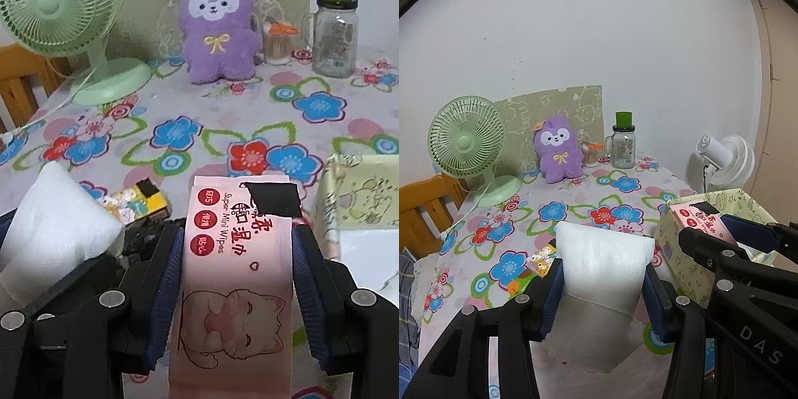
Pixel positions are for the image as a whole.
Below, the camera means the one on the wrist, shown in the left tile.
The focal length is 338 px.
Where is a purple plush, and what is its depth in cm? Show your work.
Pixel: (218, 26)
Edges: (181, 30), (252, 20)
Apparent size = √((252 − 181)² + (30 − 20)²) = 72 px
Real size ≈ 13.0 cm
Distance = focal length × real size / apparent size = 338 × 13.0 / 72 = 61.0 cm
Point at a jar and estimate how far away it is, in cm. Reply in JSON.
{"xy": [335, 37], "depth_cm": 53.7}
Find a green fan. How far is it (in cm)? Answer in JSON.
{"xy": [59, 10], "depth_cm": 43.2}
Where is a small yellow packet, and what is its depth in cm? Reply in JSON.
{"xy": [135, 204], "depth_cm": 34.6}
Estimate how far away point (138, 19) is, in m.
0.67
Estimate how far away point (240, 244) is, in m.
0.12
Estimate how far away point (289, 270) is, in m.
0.11
